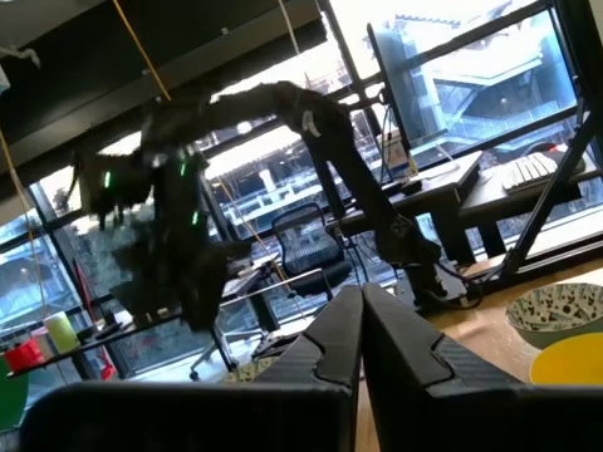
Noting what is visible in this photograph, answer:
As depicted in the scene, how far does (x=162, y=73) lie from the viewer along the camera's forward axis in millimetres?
3029

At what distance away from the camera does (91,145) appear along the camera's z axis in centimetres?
329.1

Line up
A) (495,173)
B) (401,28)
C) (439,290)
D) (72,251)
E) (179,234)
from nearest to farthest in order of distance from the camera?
(179,234) → (439,290) → (495,173) → (401,28) → (72,251)

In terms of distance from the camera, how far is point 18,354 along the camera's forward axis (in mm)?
2337

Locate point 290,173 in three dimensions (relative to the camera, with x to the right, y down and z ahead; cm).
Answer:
(-7.9, -41.4, 325.5)

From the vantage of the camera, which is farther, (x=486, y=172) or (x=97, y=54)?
(x=97, y=54)

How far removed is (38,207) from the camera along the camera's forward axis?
3606 mm

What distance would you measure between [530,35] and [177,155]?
3.083 m

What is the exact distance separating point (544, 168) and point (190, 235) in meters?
1.026

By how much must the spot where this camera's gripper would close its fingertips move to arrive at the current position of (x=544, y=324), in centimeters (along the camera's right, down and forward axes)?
(30.0, 10.8, 39.8)

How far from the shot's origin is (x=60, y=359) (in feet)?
7.509

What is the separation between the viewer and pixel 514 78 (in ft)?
9.140

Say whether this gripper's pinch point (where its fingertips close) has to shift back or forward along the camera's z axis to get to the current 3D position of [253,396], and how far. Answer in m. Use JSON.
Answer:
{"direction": "back", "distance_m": 0.074}

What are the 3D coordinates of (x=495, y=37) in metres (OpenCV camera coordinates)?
(1.363, -1.327, 2.766)

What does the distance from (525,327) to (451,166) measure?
107.3 centimetres

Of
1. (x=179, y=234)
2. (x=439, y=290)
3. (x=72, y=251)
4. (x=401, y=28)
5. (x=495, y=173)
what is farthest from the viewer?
(x=72, y=251)

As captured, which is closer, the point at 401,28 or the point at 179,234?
the point at 179,234

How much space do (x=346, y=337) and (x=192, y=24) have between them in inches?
130.37

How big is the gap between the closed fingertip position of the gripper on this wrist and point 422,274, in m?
0.659

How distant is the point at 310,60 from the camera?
3.028 meters

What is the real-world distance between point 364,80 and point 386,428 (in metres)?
3.103

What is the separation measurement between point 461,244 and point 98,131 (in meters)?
3.053

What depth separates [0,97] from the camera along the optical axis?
10.583 ft

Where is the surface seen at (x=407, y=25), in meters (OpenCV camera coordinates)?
(0.762, -1.433, 2.866)

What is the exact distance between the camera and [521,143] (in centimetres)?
281.2

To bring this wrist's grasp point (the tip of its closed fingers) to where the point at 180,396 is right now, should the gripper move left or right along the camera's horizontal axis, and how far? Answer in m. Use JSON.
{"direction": "left", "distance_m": 0.027}
